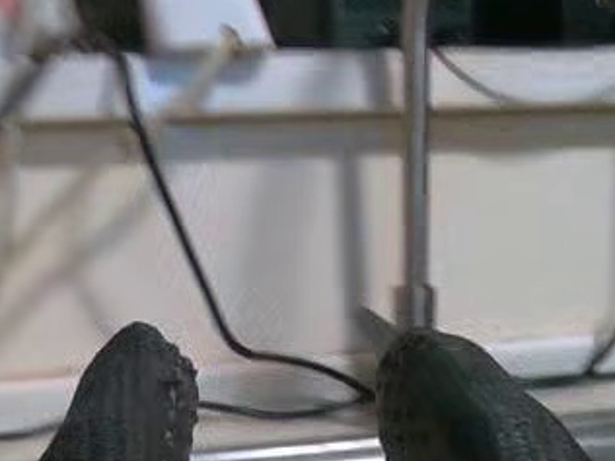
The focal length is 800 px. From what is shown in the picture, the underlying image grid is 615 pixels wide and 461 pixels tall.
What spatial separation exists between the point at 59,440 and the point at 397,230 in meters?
0.49

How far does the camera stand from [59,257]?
0.50m

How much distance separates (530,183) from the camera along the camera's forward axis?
1.883 ft

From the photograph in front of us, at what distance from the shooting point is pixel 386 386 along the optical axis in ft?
0.33

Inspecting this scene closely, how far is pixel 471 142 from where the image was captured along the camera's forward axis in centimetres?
56.1

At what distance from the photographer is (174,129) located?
50.8cm

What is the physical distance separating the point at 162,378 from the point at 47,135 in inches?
16.76

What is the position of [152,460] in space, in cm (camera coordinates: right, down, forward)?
(-1.4, 2.2, 7.1)

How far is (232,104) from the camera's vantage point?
0.49 metres

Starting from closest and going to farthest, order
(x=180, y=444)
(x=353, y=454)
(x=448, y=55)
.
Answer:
(x=180, y=444) → (x=353, y=454) → (x=448, y=55)

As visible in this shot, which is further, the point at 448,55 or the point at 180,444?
the point at 448,55

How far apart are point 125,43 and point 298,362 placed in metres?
0.22

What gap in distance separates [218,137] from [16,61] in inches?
5.27

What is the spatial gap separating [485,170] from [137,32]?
0.832 feet

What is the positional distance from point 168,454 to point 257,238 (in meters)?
0.46

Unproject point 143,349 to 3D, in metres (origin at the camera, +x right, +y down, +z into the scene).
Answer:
(-0.019, 0.014, 0.091)

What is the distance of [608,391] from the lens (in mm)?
555

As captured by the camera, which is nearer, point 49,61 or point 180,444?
point 180,444

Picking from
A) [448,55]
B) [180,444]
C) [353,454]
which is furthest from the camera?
[448,55]

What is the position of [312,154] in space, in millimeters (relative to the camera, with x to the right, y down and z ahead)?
(3, -50, 536)

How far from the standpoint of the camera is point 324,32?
617mm

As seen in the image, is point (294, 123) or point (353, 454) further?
point (294, 123)

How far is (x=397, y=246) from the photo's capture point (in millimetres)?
552
